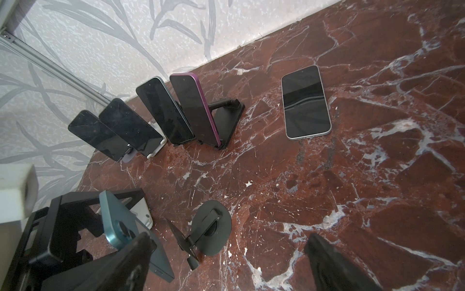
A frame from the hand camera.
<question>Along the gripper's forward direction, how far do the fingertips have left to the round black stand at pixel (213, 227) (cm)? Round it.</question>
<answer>14 cm</answer>
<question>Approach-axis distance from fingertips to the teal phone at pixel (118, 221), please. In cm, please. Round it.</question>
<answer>3 cm</answer>
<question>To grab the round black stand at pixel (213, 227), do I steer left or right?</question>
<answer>left</answer>
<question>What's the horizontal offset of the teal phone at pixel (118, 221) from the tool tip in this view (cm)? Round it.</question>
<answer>9 cm to the left</answer>
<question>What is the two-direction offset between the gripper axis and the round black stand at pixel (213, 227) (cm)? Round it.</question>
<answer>2 cm to the left; 17 cm down</answer>
